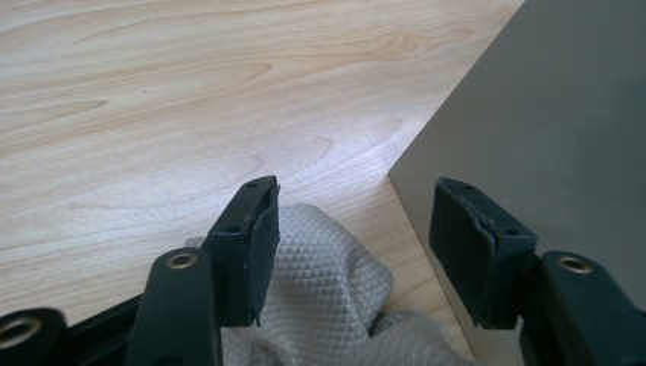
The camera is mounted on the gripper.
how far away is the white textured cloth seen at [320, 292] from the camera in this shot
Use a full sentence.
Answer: From the viewpoint of this photo, the white textured cloth seen at [320, 292] is 11.9 cm away.
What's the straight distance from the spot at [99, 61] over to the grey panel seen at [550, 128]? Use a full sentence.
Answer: Measured point to point, the spot at [99, 61] and the grey panel seen at [550, 128] are 23.1 cm apart.
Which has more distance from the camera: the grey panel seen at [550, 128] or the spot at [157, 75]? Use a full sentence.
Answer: Between the spot at [157, 75] and the grey panel seen at [550, 128], the more distant from the lens is the spot at [157, 75].
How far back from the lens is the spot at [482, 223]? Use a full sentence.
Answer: The estimated depth of the spot at [482, 223] from the camera is 7.7 cm.
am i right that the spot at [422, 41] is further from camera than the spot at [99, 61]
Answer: Yes.
